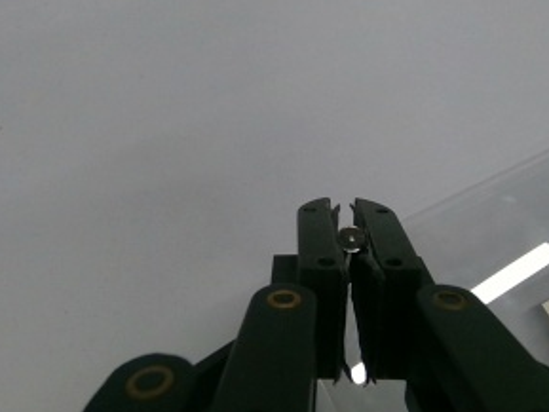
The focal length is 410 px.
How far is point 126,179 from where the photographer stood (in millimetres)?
157

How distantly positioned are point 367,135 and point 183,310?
97 millimetres

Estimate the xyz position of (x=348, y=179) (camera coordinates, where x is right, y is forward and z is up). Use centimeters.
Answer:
(2.9, 15.9, 1.0)

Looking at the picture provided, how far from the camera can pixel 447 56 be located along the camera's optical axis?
176 mm

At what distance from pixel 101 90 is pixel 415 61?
13.0cm

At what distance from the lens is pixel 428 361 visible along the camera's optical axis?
6.8cm

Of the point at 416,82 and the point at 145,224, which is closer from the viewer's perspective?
the point at 145,224

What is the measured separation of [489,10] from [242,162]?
13.6 cm

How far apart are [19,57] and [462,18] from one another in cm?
18.9

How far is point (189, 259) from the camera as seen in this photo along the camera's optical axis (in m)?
0.149

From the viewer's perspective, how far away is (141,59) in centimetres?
17.1

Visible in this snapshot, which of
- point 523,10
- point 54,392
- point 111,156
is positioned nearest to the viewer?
point 54,392

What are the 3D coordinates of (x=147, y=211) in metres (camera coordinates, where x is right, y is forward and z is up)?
(-0.046, 0.154, -0.002)

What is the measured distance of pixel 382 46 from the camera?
177 millimetres

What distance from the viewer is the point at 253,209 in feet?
0.508

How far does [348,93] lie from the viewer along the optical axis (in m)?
0.170

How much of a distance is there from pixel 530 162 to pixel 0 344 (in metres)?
0.207

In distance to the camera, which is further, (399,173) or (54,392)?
(399,173)

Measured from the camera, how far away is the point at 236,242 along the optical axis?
0.151 meters

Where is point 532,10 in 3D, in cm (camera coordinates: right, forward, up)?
(12.1, 18.5, 9.2)

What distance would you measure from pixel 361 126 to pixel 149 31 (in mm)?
97

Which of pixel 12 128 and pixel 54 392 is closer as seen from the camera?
pixel 54 392

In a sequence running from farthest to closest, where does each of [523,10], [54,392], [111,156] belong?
[523,10] > [111,156] > [54,392]
